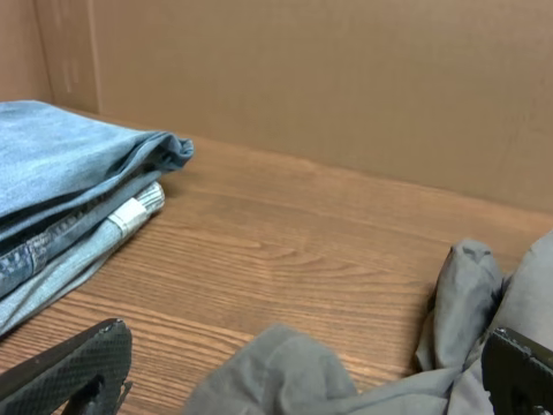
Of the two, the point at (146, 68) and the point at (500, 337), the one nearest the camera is the point at (500, 337).
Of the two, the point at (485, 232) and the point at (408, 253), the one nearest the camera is the point at (408, 253).
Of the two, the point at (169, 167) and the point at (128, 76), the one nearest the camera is the point at (169, 167).
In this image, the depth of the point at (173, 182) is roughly 503 millimetres.
